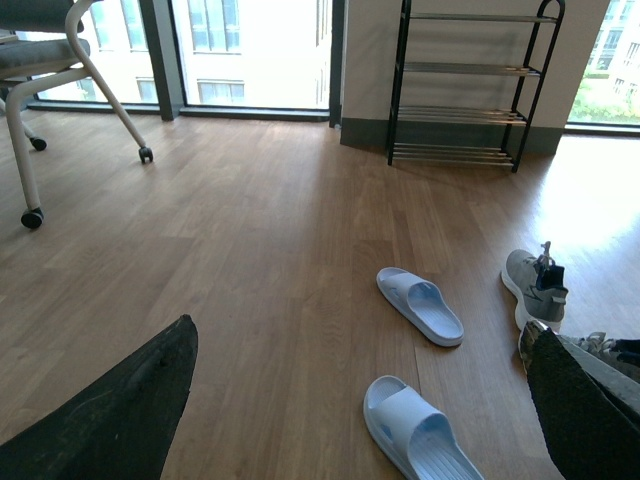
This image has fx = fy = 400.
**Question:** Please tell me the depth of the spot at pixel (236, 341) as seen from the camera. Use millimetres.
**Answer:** 750

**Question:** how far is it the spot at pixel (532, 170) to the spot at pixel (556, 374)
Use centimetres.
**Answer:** 165.6

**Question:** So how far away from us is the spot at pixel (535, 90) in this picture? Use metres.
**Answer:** 1.539

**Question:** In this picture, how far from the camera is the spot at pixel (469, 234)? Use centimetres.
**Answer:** 110.5

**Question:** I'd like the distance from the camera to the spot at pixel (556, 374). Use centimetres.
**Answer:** 8.3

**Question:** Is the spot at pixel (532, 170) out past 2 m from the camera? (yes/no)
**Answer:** no

